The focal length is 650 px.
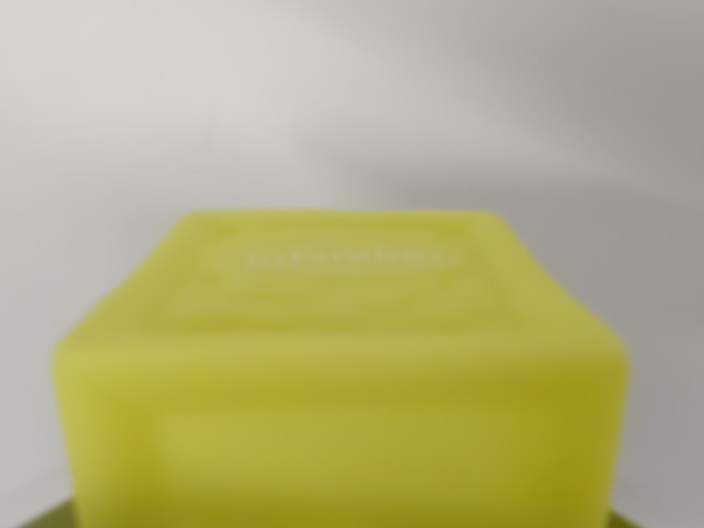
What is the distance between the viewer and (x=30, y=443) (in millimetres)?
198

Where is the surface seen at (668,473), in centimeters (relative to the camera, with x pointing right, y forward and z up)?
(9.5, 20.0, -6.3)

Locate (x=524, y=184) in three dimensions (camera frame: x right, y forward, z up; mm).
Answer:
(46, 173, 21)

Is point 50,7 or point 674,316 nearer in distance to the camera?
point 50,7

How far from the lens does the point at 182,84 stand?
0.544ft

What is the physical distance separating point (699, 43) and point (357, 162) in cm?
8.9

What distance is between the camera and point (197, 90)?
0.166 meters

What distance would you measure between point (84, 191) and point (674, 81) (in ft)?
0.509

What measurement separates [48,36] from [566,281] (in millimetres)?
149

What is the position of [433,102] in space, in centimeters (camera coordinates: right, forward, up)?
(2.1, 16.7, 4.1)

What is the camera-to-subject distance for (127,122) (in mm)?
169

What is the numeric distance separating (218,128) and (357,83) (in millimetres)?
38

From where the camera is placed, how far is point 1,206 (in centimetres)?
17.6

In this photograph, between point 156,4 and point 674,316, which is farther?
point 674,316

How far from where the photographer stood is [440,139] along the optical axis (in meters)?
0.170

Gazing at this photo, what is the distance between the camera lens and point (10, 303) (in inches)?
7.27

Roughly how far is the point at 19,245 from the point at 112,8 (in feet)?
0.226

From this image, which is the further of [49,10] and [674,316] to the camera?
[674,316]

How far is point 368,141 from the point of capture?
17.0cm

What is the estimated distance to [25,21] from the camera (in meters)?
0.162

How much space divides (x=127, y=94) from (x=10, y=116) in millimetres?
31
